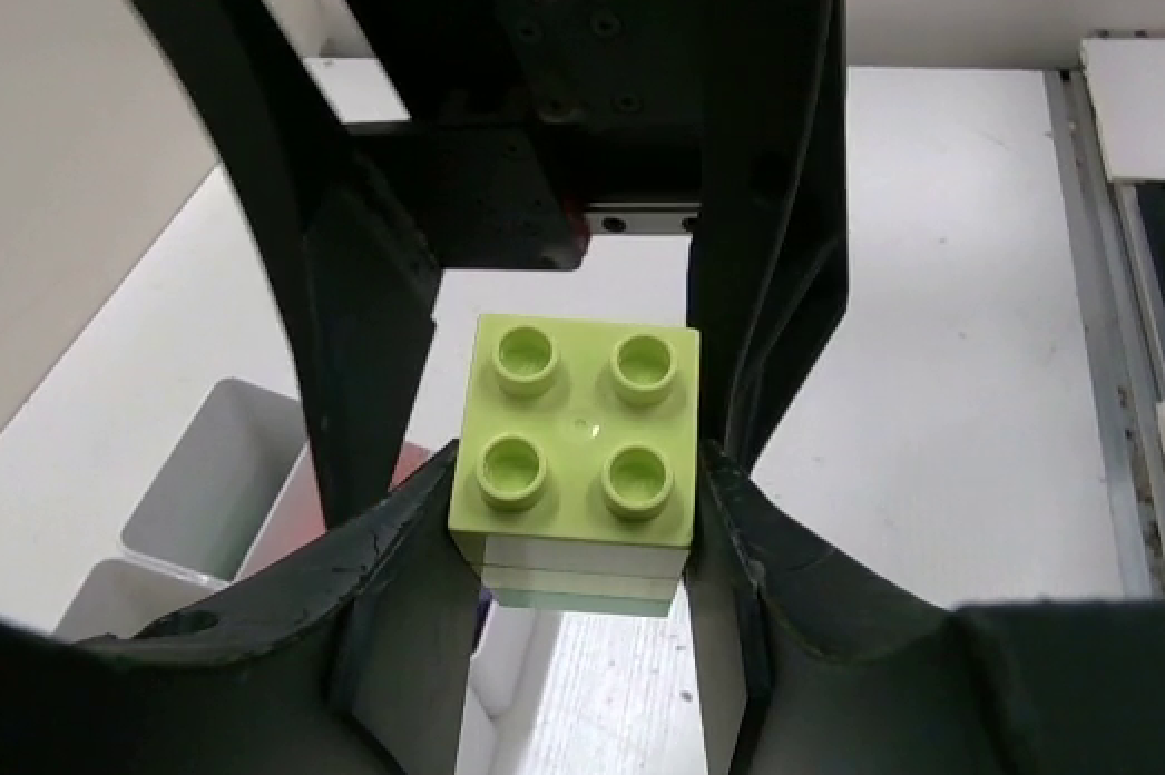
| width of the yellow-green lego @ (573, 482) in scene | 1.2 inches |
| lens-to-yellow-green lego @ (573, 482) distance | 4.4 inches |
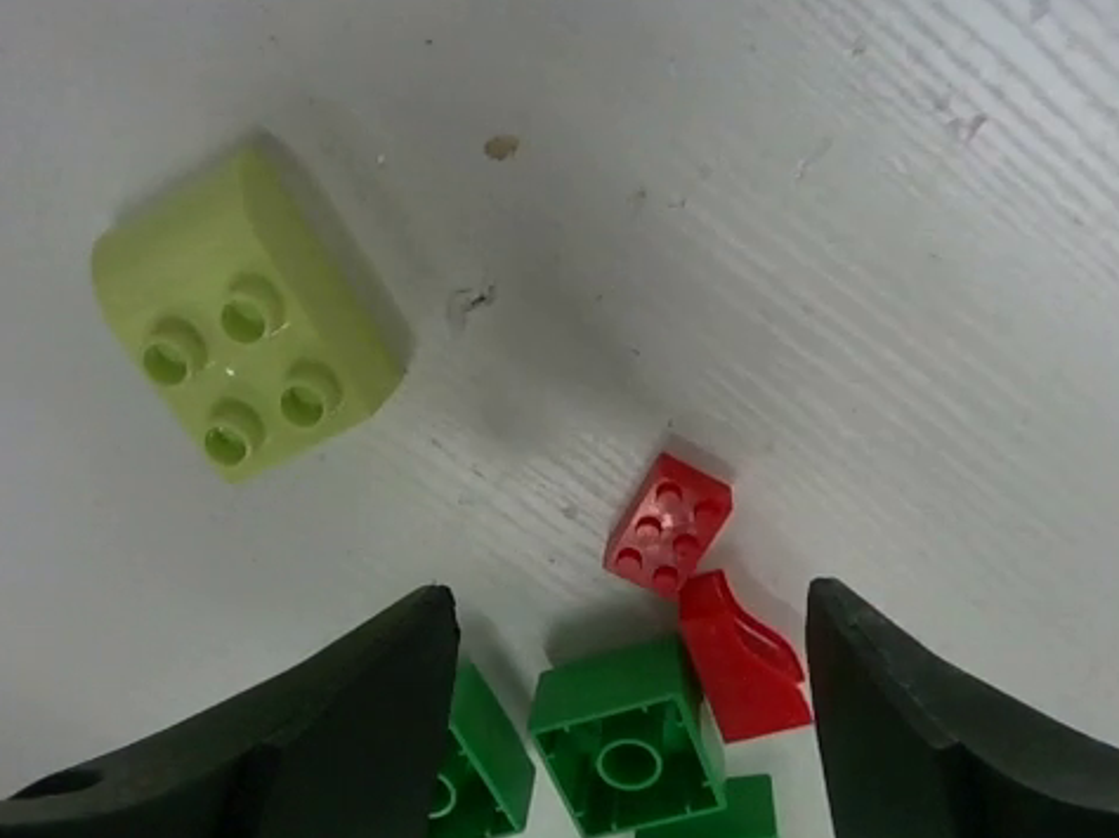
| width of the pale yellow-green lego @ (225, 298) in scene | 1.4 inches |
| lens-to-green brick @ (624, 732) distance | 7.3 inches |
